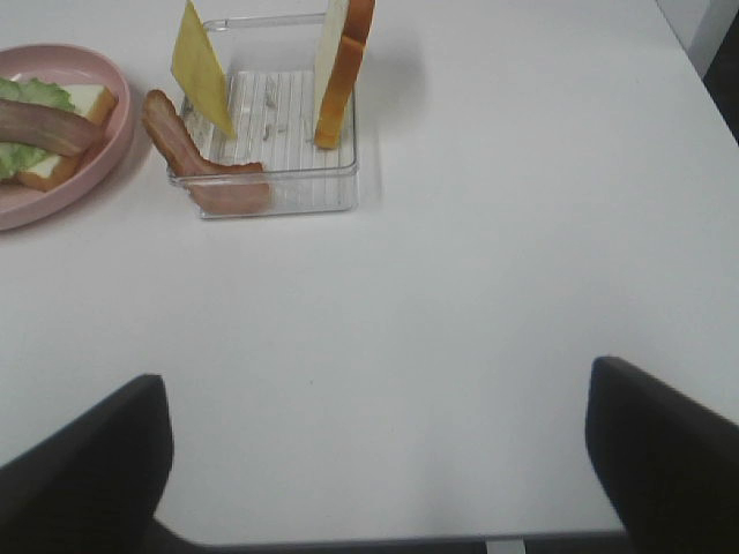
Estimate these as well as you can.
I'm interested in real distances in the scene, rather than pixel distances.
1. How far from pixel (165, 354) is pixel (211, 271)? Round it.
7 centimeters.
2. i need the depth for pixel (513, 169)
Round it.
46 centimeters.
3. what is distance of pixel (211, 271) to the camera
Round it.
41 centimeters.
4. how far pixel (382, 323) from pixel (463, 237)
Round it.
9 centimeters.
5. Say the depth of pixel (463, 237). Round it.
42 centimeters.
